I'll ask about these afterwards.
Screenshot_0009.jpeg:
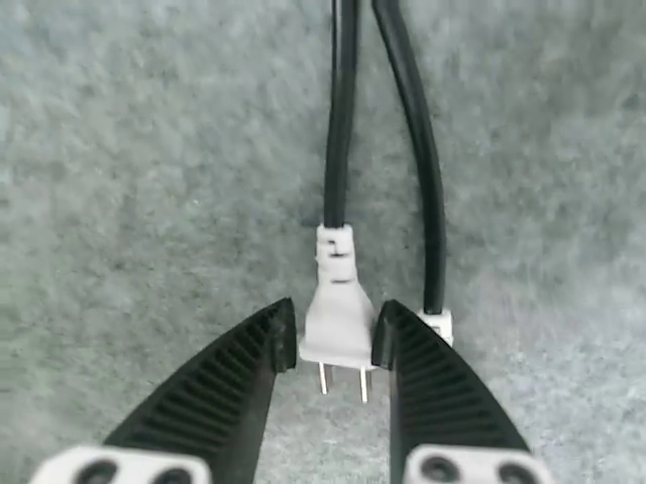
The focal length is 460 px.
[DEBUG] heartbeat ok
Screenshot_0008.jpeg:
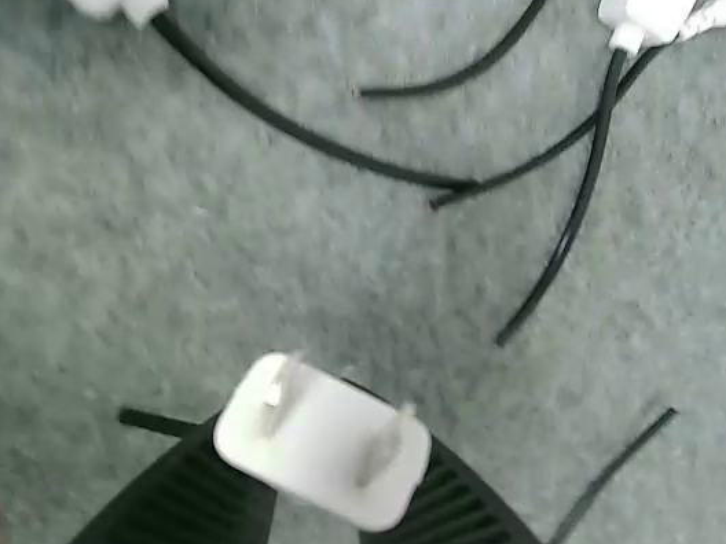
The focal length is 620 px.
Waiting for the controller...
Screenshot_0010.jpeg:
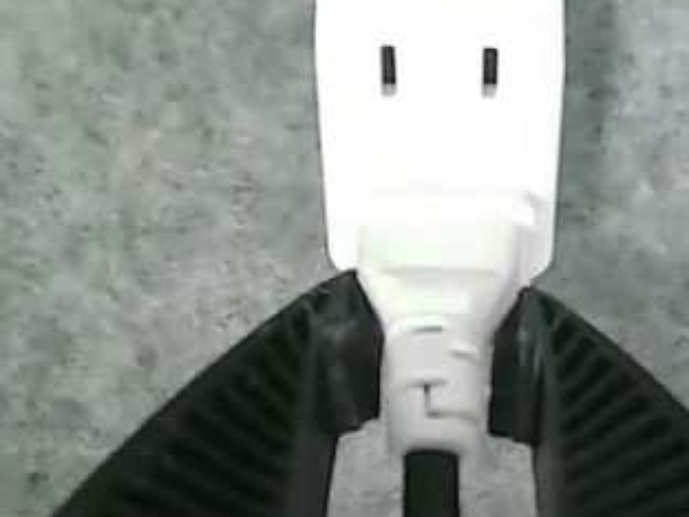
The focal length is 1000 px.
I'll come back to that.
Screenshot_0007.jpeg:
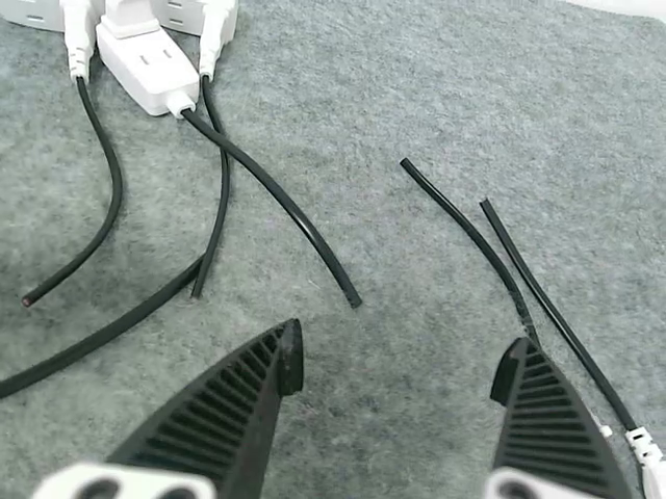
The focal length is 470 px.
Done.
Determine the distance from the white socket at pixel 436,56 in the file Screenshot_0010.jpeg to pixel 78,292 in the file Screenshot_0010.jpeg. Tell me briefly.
Estimated: 7.4 centimeters.
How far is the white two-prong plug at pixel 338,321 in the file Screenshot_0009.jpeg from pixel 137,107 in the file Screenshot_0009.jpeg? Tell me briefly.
That's roughly 7.5 centimeters.
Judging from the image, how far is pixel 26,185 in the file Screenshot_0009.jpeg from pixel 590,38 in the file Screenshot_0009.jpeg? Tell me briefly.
It comes to 14.6 centimeters.
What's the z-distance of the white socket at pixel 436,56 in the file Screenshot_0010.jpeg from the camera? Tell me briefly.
12.7 centimeters.
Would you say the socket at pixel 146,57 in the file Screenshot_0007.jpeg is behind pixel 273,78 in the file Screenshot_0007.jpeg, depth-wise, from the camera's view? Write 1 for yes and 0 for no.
0
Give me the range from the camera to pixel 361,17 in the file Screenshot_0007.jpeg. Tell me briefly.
I'd say 29.8 centimeters.
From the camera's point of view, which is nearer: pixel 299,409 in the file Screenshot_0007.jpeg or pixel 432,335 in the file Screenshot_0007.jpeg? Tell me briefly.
It looks like pixel 299,409 in the file Screenshot_0007.jpeg is nearer.
